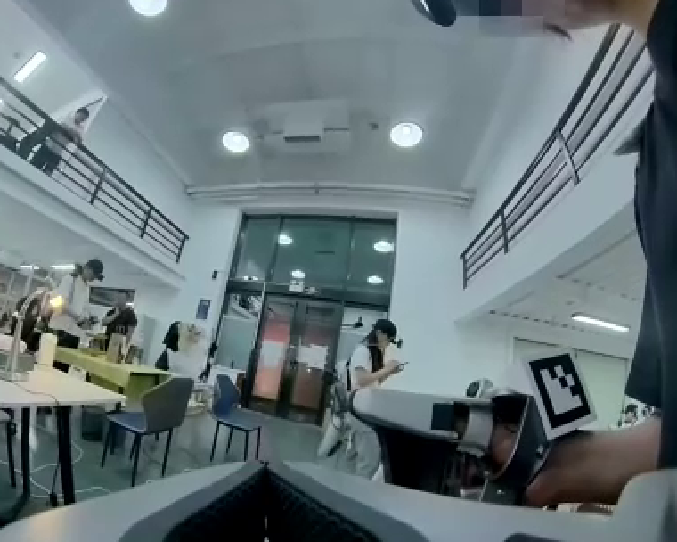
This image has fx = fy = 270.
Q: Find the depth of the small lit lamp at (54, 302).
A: roughly 0.73 meters
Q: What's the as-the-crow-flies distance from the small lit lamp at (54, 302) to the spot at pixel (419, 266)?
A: roughly 5.49 meters
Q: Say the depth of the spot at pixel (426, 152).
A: roughly 5.60 meters
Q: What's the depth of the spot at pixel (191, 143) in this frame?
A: roughly 5.52 meters
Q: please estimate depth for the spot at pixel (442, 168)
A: roughly 5.85 meters
